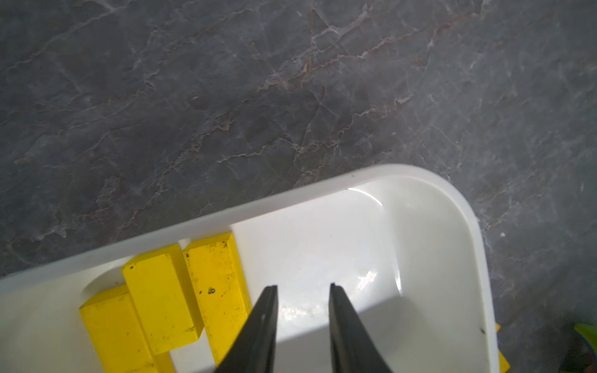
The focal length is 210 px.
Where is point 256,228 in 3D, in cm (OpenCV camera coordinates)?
(-3.1, 3.2, 15.0)

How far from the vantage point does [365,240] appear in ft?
0.528

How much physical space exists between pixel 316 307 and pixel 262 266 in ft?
0.174

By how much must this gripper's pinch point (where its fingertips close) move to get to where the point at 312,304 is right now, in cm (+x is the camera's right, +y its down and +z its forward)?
(0.9, 3.9, 6.6)

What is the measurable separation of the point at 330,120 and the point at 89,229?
17.9 cm

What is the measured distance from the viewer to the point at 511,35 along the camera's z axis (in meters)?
0.163

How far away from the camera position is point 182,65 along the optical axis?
0.136 m

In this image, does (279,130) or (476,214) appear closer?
(279,130)

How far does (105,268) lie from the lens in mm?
141

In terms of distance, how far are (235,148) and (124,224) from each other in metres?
0.090

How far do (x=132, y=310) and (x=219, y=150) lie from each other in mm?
110

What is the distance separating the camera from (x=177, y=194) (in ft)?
0.471

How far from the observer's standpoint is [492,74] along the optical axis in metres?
0.164

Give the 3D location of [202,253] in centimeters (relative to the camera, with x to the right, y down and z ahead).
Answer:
(-6.3, 4.3, 13.3)

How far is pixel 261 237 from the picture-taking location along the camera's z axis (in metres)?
0.151

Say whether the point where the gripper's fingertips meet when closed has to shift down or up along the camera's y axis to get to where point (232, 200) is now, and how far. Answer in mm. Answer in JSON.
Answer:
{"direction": "up", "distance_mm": 38}

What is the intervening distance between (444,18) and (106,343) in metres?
0.311

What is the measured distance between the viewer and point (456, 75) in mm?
160

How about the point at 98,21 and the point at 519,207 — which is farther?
the point at 519,207

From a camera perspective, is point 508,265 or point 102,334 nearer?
point 102,334

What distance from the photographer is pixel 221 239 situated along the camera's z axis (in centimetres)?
13.8

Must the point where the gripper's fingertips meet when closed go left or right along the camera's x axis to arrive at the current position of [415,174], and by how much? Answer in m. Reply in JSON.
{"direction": "right", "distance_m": 0.054}

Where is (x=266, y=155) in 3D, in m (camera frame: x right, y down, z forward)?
(-0.024, -0.017, 0.148)

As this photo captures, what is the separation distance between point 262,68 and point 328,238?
0.123 meters

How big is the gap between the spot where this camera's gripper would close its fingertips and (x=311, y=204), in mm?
67
